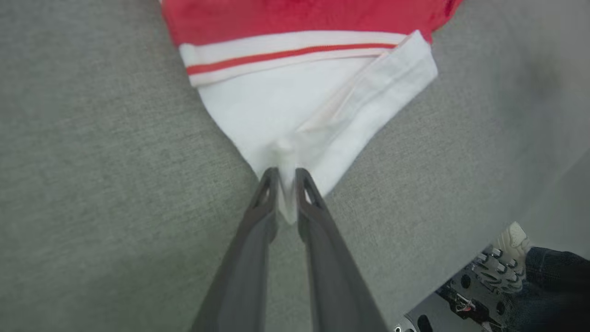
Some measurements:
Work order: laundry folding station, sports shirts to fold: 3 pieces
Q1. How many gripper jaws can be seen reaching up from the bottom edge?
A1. There are two gripper jaws.

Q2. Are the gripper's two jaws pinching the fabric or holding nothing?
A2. Pinching the fabric

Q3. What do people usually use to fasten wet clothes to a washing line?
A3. Clothes pegs

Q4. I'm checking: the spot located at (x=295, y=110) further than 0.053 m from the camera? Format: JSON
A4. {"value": true}

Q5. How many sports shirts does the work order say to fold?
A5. 3 pieces

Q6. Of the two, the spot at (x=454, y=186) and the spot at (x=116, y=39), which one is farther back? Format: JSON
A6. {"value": "spot at (x=454, y=186)"}

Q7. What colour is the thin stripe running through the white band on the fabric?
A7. Red

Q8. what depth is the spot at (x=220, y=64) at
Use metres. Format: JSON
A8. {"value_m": 0.119}

